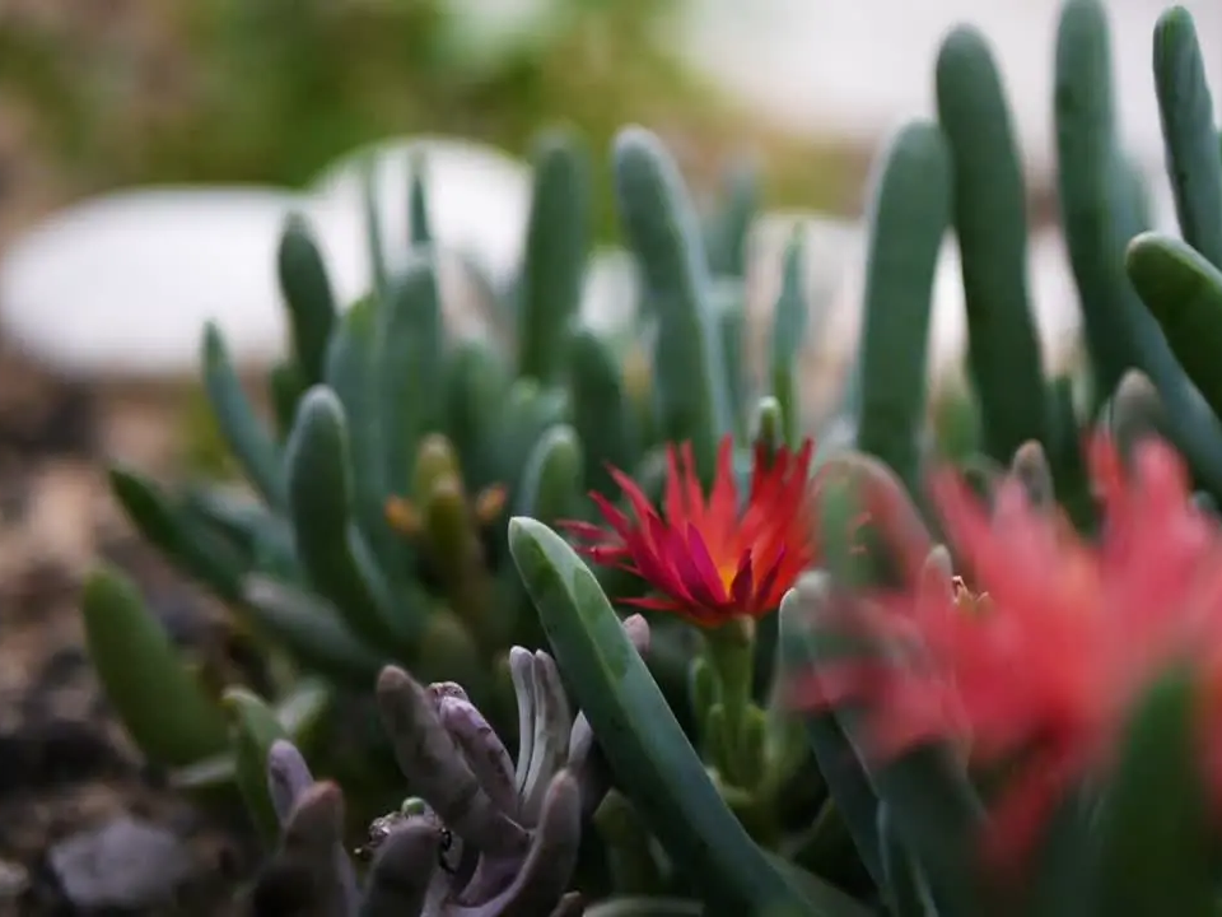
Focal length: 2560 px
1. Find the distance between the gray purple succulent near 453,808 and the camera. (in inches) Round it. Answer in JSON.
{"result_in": 9}
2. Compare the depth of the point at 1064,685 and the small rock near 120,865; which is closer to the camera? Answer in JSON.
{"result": "point at 1064,685"}
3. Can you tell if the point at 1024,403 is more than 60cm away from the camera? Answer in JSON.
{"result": false}
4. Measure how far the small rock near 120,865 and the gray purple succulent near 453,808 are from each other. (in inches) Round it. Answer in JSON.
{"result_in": 4}
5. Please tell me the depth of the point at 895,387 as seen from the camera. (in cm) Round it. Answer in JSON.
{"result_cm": 29}
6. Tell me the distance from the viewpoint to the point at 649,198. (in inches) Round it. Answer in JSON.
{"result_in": 12}
